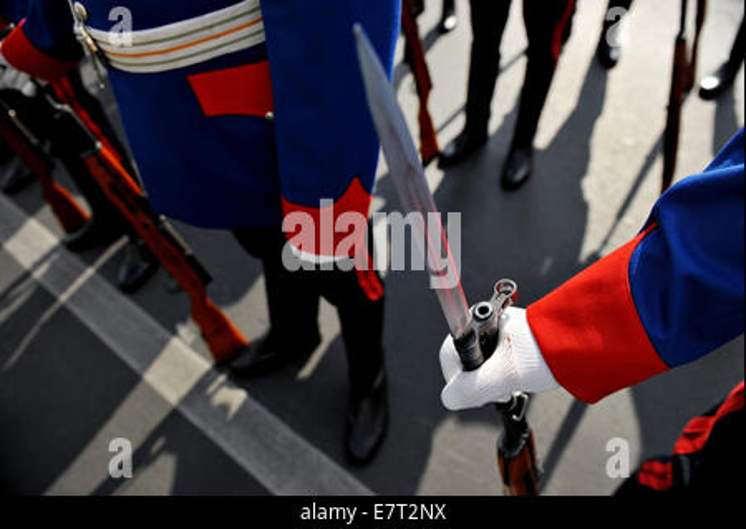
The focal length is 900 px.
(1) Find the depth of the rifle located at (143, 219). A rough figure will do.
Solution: 1.7m.
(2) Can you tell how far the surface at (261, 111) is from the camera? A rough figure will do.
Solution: 1.3m.
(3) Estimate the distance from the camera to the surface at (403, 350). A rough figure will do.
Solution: 1.8m.
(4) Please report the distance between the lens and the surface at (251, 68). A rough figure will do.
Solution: 1.3m.
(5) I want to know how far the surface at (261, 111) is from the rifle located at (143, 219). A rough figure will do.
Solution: 0.5m.
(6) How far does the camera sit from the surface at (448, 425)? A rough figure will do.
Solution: 1.7m.
